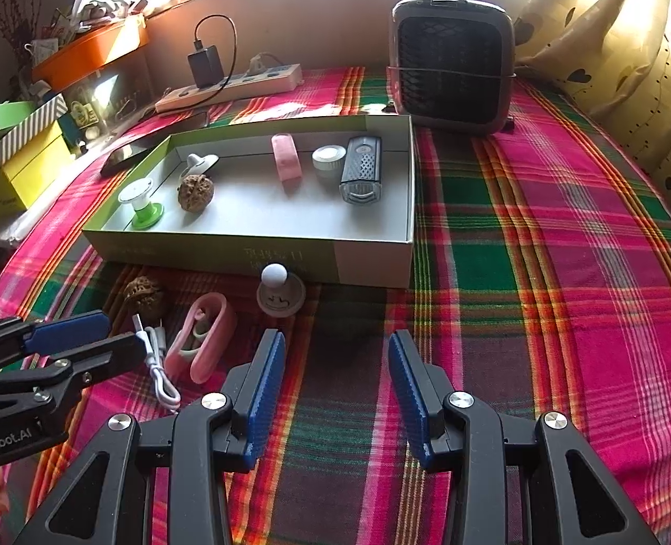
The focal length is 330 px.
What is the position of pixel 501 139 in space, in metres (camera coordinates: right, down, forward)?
(0.166, -0.131, 0.275)

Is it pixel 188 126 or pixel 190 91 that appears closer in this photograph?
pixel 188 126

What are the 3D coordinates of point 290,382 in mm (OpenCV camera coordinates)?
(-21, 53, 150)

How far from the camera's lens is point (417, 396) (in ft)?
0.273

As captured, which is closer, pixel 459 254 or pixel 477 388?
pixel 477 388

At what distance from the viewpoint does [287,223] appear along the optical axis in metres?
0.221

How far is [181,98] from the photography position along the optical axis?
438 mm

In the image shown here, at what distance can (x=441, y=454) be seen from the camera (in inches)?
2.64

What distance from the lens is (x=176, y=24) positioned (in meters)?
0.469

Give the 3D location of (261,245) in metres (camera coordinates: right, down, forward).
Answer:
(-0.038, -0.014, 0.166)

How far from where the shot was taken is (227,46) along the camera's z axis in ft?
1.670

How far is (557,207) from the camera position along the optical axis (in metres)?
0.204

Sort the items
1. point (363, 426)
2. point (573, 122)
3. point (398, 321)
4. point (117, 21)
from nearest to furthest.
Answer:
1. point (363, 426)
2. point (398, 321)
3. point (573, 122)
4. point (117, 21)

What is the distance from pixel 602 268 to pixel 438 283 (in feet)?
0.399

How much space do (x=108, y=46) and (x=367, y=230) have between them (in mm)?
613

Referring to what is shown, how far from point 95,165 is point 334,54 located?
1.482ft

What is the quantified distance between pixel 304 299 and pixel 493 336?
3.94 inches

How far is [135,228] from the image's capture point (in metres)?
0.238

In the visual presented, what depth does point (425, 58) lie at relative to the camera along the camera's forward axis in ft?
0.773

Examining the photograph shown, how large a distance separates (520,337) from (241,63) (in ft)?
2.163

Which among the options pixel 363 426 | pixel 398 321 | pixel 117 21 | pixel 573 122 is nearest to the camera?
pixel 363 426

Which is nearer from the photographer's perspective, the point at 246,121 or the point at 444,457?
the point at 444,457

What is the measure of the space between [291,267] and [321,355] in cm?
5.0
